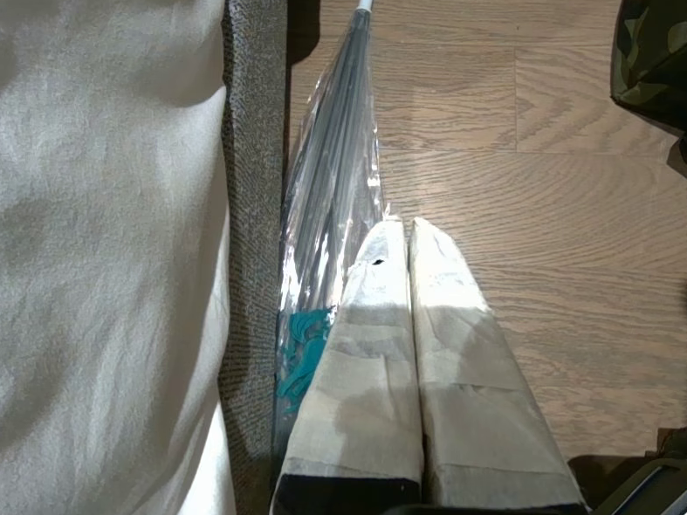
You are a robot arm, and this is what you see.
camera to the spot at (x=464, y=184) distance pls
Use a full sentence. In camera coordinates, the spot at (x=464, y=184) has a depth of 646mm.
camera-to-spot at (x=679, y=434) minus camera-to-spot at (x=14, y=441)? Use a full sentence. Compared with the spot at (x=14, y=441), the spot at (x=679, y=434) is farther from the lens by 451mm.
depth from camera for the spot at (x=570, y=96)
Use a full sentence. In this image, the depth of the spot at (x=570, y=96) is roughly 658mm.
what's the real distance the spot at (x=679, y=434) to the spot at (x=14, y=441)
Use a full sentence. Taking depth into account, the spot at (x=679, y=434) and the spot at (x=14, y=441) are 642mm apart.
